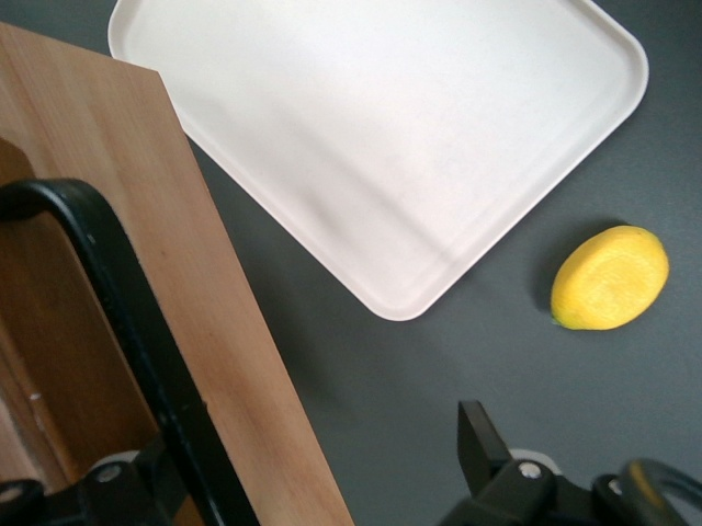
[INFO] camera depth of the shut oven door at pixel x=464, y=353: Shut oven door not found.
